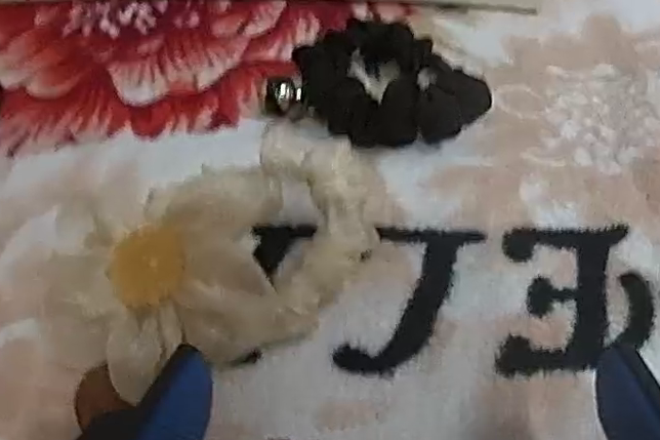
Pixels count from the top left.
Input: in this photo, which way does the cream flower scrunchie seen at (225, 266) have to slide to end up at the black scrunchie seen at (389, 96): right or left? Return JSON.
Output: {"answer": "right"}
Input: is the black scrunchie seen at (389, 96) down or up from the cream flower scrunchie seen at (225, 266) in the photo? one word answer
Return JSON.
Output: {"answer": "up"}
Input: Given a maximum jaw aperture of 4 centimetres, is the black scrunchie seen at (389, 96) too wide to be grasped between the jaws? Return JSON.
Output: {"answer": true}
